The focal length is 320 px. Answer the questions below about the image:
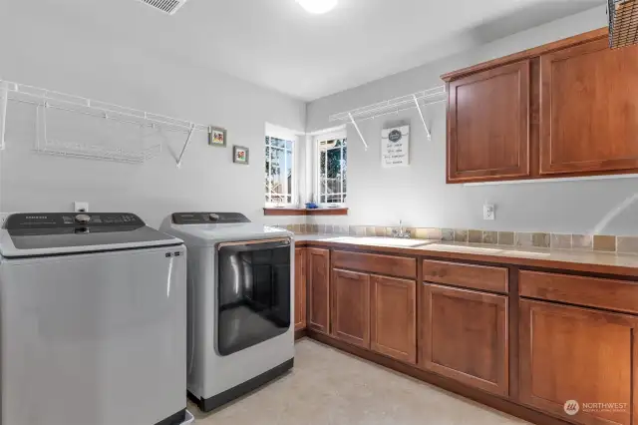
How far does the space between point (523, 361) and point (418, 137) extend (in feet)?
6.03

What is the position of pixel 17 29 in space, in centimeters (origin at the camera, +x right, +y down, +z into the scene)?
(-175, -106, 185)

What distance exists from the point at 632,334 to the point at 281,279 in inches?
74.9

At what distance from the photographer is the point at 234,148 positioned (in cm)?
295

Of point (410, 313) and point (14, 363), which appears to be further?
point (410, 313)

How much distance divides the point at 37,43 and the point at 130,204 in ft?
3.53

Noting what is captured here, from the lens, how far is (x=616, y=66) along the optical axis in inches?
66.4

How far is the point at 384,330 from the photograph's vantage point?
7.68 ft

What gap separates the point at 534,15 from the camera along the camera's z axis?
2.05 m

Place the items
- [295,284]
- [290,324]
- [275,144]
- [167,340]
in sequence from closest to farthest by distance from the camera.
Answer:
[167,340] → [290,324] → [295,284] → [275,144]

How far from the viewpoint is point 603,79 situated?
5.63 feet

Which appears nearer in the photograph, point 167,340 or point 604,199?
point 167,340

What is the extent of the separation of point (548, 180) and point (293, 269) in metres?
1.80

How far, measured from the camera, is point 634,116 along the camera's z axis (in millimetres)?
1637

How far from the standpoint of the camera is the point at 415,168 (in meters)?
2.83

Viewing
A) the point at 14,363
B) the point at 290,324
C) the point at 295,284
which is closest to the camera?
the point at 14,363

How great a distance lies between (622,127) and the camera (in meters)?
1.67

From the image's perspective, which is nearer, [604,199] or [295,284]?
[604,199]

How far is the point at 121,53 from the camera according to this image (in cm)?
225

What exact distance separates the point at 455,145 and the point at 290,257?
1.44 meters

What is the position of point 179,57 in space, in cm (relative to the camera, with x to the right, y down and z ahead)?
(-111, -123, 254)

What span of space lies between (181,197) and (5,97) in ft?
3.77

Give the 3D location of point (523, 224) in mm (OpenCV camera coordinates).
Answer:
(1457, 89, 2268)
